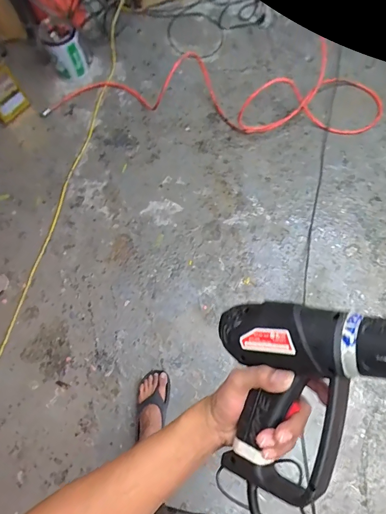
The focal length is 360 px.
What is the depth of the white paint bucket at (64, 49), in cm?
156.6
